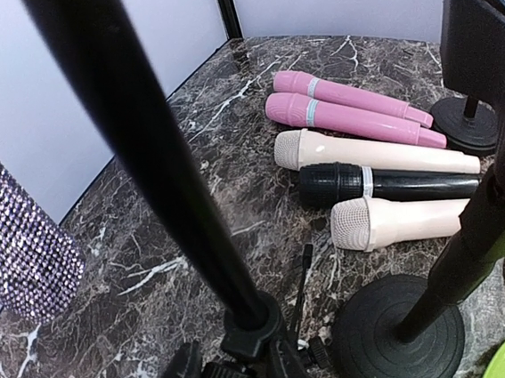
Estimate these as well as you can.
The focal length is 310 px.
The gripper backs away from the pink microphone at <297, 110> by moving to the left.
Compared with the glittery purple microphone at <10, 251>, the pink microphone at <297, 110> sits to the right in the photo.
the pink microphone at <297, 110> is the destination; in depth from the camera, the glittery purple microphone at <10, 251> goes farther
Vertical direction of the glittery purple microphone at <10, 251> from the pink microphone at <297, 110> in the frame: down
